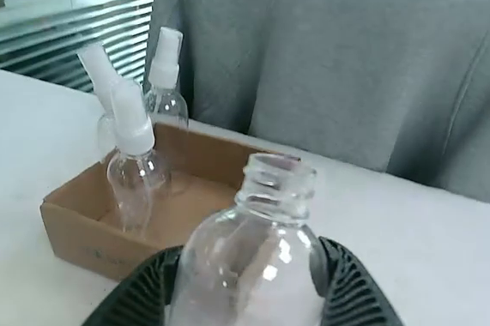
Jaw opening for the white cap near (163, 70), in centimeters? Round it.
About 2 centimetres
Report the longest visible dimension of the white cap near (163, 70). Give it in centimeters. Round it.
About 4 centimetres
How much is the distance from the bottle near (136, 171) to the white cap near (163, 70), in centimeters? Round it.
About 10 centimetres
